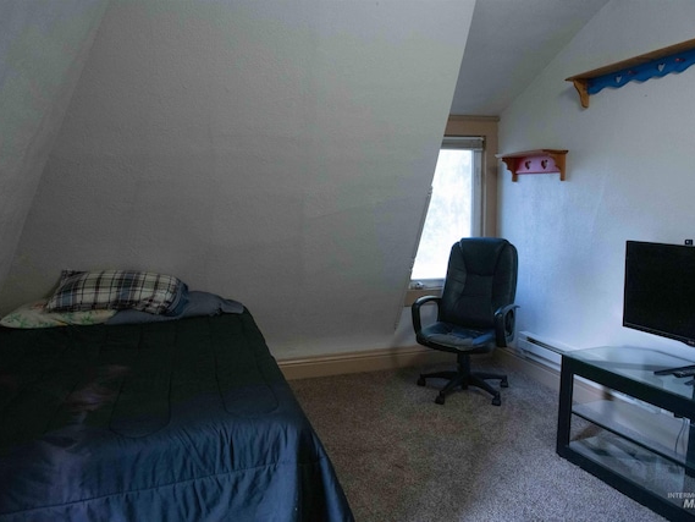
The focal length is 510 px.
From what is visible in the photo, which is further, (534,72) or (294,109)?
(534,72)

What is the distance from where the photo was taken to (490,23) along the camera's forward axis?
3016mm

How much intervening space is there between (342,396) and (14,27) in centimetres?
284

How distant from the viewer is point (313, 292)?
145 inches

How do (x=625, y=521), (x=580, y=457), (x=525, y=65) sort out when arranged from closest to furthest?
1. (x=625, y=521)
2. (x=580, y=457)
3. (x=525, y=65)

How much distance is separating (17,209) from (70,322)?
26.0 inches

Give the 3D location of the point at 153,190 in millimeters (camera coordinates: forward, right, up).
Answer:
(2876, -1103, 402)

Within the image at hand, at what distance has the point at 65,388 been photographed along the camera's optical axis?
192cm

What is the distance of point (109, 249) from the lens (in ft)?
10.1

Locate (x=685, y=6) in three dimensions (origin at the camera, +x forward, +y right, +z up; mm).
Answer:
(2620, 1707, 1283)

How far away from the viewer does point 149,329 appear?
2757 millimetres

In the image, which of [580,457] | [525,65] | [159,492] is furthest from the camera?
[525,65]

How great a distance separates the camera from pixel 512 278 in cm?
358

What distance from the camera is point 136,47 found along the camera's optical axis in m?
2.27

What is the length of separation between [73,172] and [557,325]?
3207 mm

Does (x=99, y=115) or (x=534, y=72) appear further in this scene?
(x=534, y=72)

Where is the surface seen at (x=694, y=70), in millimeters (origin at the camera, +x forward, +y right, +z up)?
(2601, 1737, 955)

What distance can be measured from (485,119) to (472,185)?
525 millimetres

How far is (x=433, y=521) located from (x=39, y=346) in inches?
78.7

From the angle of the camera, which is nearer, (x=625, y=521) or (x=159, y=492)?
(x=159, y=492)

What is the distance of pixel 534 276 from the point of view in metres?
3.86

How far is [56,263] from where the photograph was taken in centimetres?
303

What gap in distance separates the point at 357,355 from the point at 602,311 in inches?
70.3
